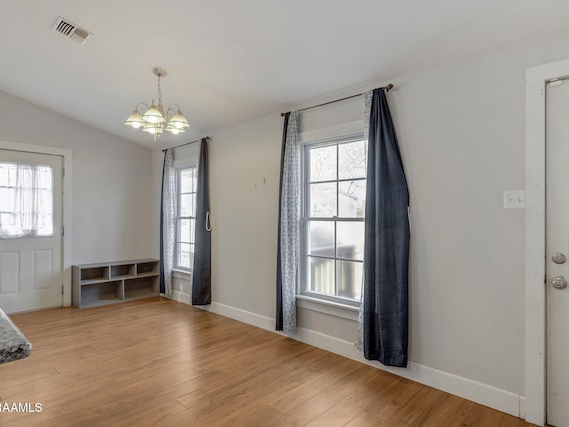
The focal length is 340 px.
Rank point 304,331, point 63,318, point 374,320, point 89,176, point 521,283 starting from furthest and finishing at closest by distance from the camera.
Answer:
point 89,176 → point 63,318 → point 304,331 → point 374,320 → point 521,283

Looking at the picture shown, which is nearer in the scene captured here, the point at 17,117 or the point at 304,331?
the point at 304,331

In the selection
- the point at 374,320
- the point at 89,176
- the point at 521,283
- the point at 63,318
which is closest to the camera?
the point at 521,283

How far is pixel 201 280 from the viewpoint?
454cm

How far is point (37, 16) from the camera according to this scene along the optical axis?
2.81 m

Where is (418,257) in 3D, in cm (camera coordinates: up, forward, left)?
(-35, 275, -106)

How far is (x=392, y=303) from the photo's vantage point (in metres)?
2.76

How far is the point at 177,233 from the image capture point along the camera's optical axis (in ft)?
17.4

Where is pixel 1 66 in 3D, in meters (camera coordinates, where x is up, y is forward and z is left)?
(1.63, 3.69, 3.13)

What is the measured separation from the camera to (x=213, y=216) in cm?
455

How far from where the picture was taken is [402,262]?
273cm

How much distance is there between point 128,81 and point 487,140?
3413 millimetres

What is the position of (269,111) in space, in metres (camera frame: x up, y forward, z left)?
(1.14, 3.84, 0.17)

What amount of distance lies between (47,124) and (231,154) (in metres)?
2.71

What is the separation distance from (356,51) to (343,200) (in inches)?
51.5

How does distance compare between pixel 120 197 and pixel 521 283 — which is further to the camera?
pixel 120 197

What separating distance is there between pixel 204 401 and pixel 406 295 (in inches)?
66.6

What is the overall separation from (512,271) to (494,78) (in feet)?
4.33

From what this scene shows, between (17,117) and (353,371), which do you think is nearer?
(353,371)

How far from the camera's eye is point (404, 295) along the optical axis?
2.72 metres

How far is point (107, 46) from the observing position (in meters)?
3.05

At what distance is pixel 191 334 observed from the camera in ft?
12.2

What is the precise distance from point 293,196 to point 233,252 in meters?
1.26
